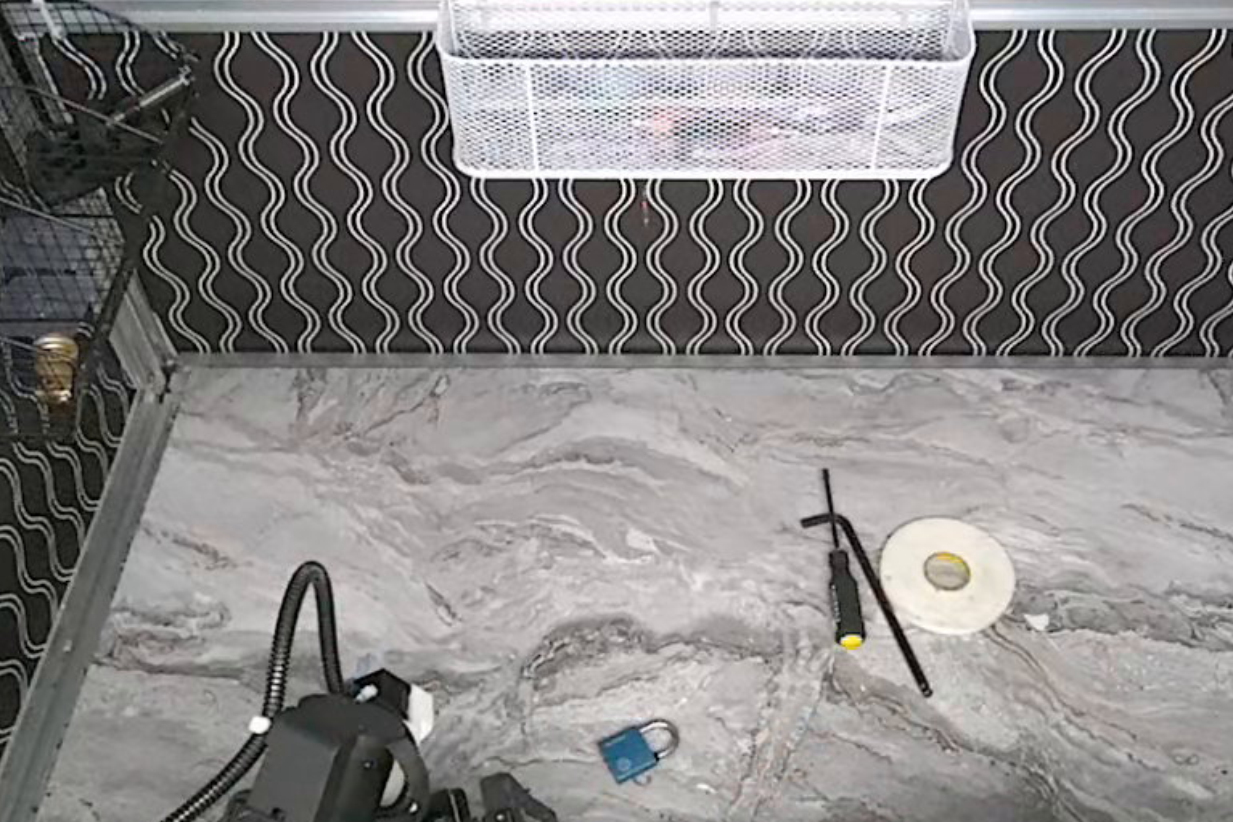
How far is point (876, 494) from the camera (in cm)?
111.8
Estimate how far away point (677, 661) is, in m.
1.010
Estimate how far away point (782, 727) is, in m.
0.971
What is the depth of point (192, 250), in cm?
115.8
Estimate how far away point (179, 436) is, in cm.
116.0
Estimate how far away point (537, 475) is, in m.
1.136
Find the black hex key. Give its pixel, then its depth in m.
(838, 518), 1.095 m
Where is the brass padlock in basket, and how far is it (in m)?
(55, 349), 0.826 m
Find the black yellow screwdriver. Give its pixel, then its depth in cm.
(843, 607), 101.4 cm
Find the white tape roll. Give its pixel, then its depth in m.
(952, 578), 1.060 m
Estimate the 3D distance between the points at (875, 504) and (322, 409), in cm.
54.4
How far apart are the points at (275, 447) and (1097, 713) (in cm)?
78.2
